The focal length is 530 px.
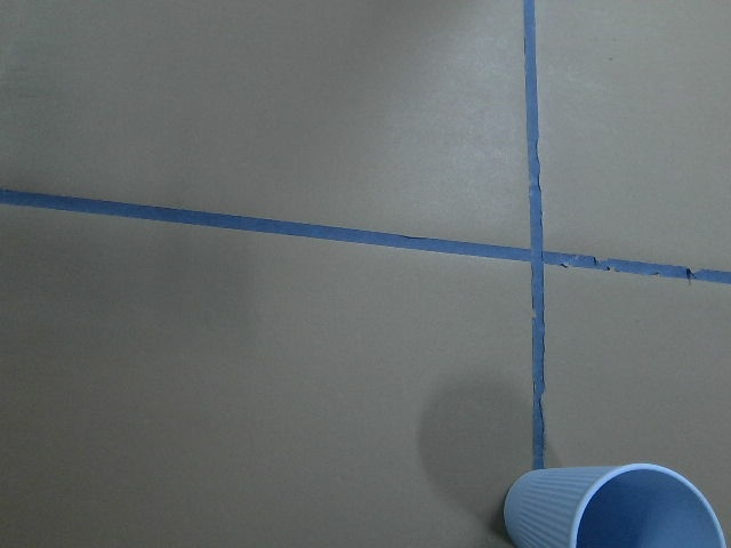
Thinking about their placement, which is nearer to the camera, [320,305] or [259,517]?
[259,517]

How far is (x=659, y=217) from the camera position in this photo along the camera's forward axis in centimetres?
42.4

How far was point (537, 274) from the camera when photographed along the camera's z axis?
15.59 inches

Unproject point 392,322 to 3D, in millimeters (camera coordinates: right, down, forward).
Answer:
(18, 32, 370)

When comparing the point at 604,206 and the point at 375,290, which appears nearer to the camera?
the point at 375,290

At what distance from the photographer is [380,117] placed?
40.6 centimetres

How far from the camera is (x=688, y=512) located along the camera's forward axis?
0.892ft

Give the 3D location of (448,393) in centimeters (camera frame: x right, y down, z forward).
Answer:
(5.6, 8.0, 36.5)

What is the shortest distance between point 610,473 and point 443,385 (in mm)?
127

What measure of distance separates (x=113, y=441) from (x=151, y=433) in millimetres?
22

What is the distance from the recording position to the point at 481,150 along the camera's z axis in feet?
1.354

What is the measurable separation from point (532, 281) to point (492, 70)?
0.581ft

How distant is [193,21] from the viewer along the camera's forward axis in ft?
1.314

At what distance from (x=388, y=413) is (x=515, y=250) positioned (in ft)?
0.504

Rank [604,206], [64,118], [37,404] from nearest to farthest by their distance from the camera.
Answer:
[37,404]
[64,118]
[604,206]

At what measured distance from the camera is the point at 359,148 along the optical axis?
0.397 meters

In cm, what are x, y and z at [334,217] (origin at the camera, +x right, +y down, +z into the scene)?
(-2.3, -4.3, 38.1)

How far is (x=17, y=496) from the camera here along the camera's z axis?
31.0cm

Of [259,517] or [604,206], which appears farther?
[604,206]

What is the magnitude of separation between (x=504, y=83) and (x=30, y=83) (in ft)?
1.157

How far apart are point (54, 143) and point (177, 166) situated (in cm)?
8.3

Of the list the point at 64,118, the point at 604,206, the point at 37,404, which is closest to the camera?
the point at 37,404

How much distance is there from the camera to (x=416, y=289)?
0.378 meters
